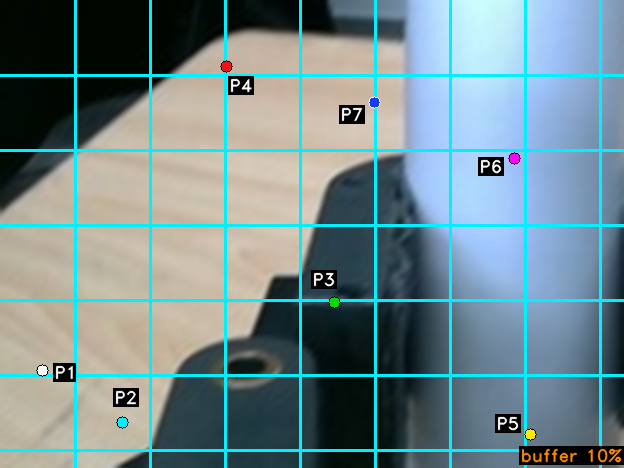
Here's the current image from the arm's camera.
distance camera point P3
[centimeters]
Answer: 7.3
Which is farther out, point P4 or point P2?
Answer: point P4
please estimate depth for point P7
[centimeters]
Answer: 45.8
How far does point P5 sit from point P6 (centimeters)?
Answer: 2.8
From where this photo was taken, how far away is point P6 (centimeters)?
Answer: 8.3
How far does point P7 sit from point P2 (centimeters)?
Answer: 21.0
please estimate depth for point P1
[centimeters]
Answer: 37.6
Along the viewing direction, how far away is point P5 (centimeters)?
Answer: 8.7
